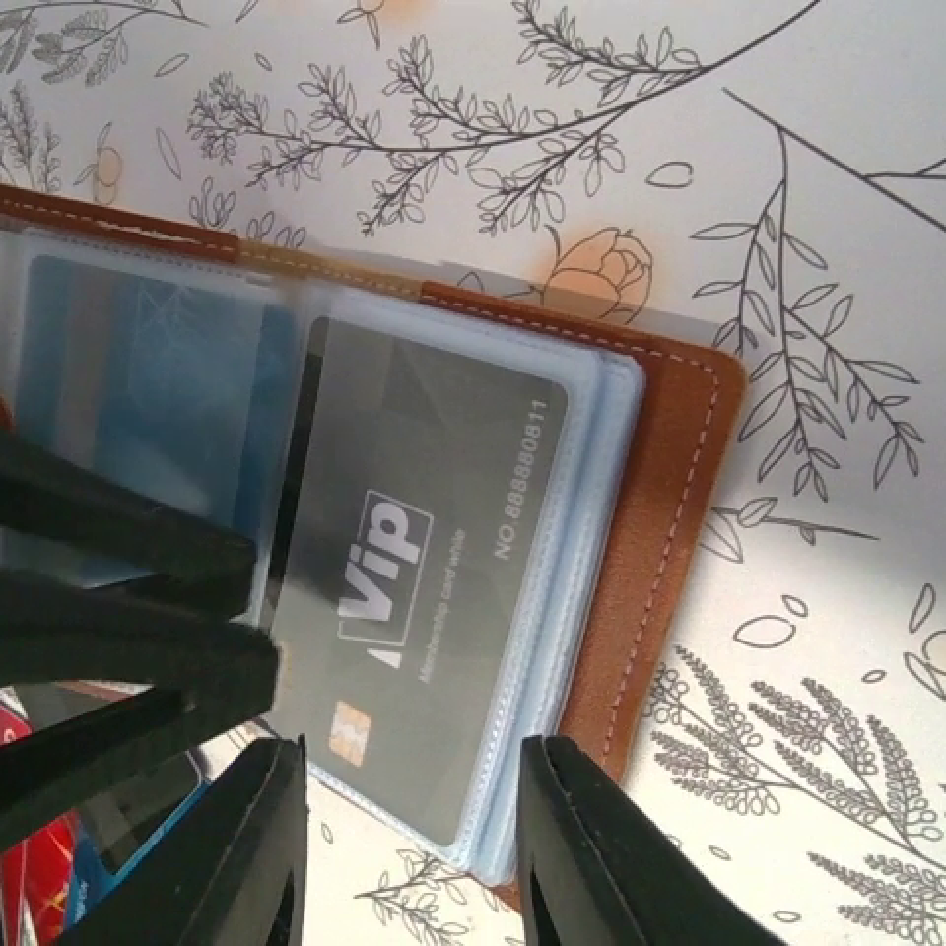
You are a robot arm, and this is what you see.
Operator: Suppose the red credit card @ (34,866) stays put and the black VIP card @ (422,462) is blown toward it. Would the black VIP card @ (422,462) drift to the right in the photo? Format: JSON
Robot: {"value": "no"}
Operator: From the middle of the image, which direction, right or left, should a sideways sweep go so that it meets the red credit card @ (34,866) on its way to the border? Format: JSON
Robot: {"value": "left"}
Operator: Cutting a taut straight cable from the camera to each object, which object, the black VIP card @ (422,462) or the red credit card @ (34,866), gets the shorter cable? Format: JSON
Robot: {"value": "the black VIP card"}
Operator: With a depth crop keeping only points closer than some threshold, which of the red credit card @ (34,866) or the black VIP card @ (422,462) could be kept while the other is removed? Format: JSON
Robot: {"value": "the black VIP card"}
Operator: When a scanner sweeps this picture from top to bottom, does it reach the black VIP card @ (422,462) later than the red credit card @ (34,866)? Format: JSON
Robot: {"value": "no"}
Operator: Is it true that the part of the card holder @ (665,448) is anywhere but the right half of the image? Format: JSON
Robot: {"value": "no"}
